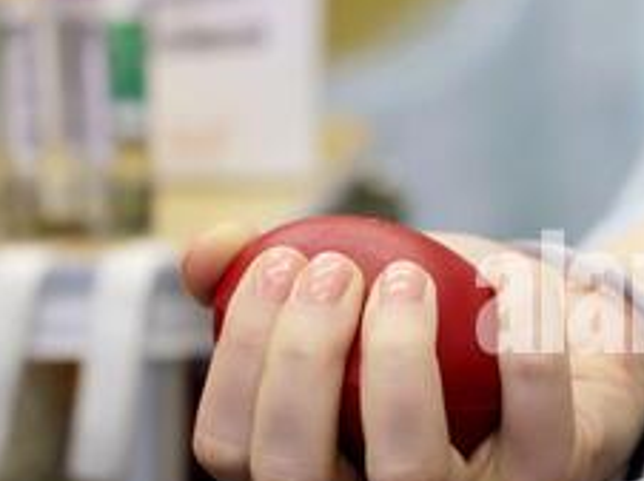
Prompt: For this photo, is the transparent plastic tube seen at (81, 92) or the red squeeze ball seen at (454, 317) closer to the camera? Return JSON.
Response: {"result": "red squeeze ball"}

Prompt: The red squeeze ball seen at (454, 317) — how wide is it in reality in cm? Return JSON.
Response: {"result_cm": 5.6}

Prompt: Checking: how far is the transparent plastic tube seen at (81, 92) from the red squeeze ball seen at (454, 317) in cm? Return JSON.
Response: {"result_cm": 65.8}

